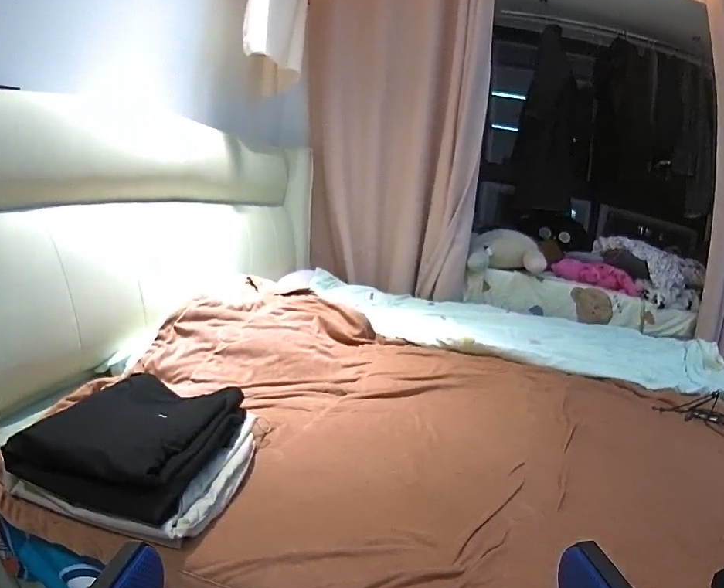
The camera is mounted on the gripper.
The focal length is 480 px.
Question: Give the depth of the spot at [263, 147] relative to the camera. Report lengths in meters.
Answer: 1.774 meters

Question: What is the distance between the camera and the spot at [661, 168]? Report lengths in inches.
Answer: 80.3 inches

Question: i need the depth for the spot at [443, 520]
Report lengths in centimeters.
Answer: 54.4 centimeters

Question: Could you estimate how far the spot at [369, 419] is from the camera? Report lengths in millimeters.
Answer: 867 millimeters

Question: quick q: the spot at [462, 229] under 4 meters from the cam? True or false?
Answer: true

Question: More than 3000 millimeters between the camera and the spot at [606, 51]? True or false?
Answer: false

